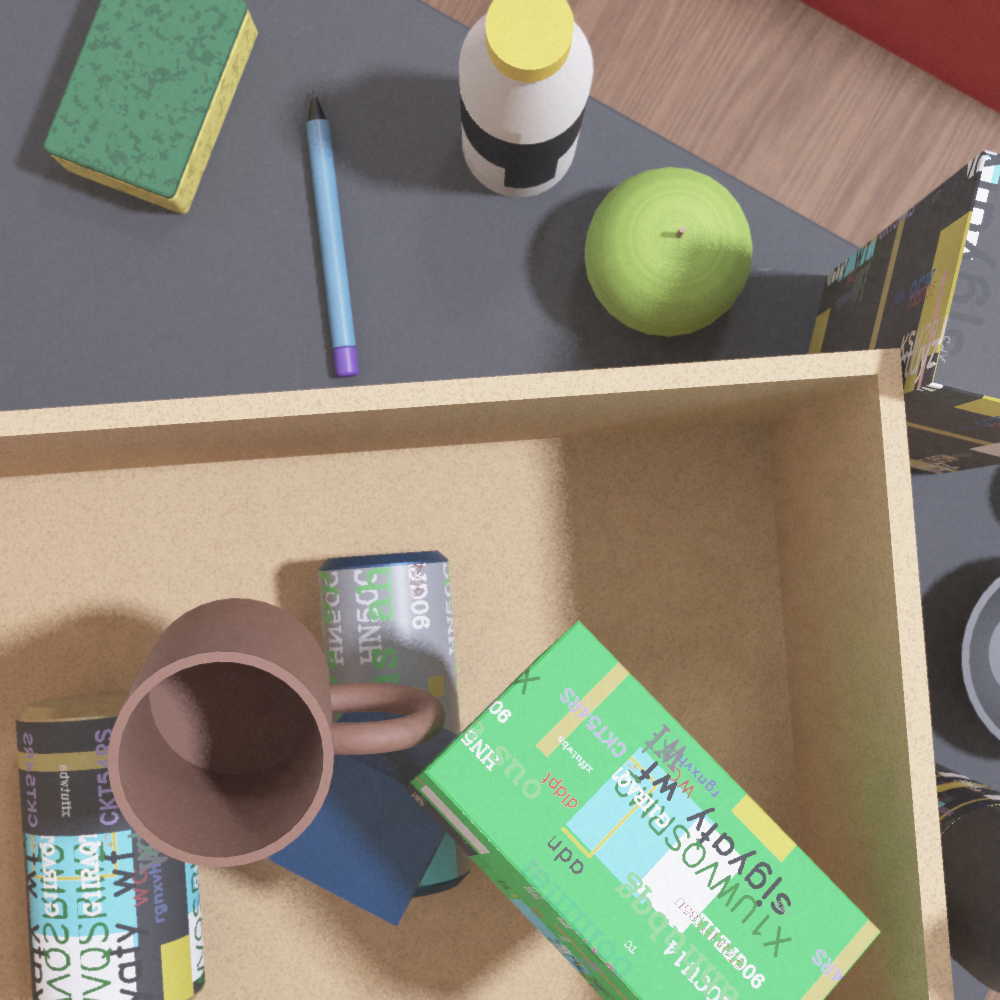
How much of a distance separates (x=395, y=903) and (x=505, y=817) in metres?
0.101

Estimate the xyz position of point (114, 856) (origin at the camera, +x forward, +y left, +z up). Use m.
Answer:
(0.528, 0.145, -0.134)

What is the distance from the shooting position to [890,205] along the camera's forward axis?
3.996 ft

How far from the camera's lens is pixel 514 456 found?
23.65 inches

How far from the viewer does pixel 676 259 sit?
0.545m

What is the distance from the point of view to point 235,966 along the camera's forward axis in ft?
1.940

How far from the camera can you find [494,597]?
0.598 metres

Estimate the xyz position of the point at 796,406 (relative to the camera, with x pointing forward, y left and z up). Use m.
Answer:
(0.531, -0.112, 0.035)

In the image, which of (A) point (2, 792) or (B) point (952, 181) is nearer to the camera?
(B) point (952, 181)

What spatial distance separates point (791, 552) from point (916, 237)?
152 mm

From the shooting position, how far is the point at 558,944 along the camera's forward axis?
1.509 ft

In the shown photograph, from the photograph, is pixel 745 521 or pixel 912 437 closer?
pixel 912 437

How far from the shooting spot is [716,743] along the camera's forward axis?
1.960 ft

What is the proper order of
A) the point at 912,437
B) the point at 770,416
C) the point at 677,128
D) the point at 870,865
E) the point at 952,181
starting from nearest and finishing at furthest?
the point at 952,181 < the point at 870,865 < the point at 912,437 < the point at 770,416 < the point at 677,128

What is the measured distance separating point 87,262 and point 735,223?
10.84 inches

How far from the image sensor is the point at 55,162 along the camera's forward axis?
0.605 meters

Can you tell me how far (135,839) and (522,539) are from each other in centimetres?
19.7
